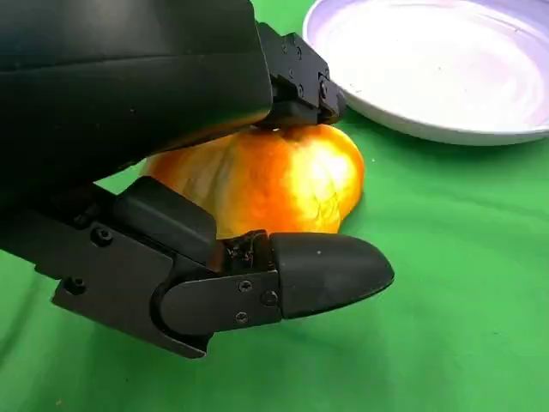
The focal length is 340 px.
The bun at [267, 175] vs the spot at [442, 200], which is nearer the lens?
the bun at [267, 175]
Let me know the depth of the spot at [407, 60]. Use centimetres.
approx. 24.0 centimetres
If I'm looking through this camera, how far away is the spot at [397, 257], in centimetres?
approx. 15.4 centimetres
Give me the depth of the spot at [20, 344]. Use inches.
approx. 5.3 inches
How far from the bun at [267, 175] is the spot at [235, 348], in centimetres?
approx. 6.9 centimetres
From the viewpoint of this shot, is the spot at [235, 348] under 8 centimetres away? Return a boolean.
false
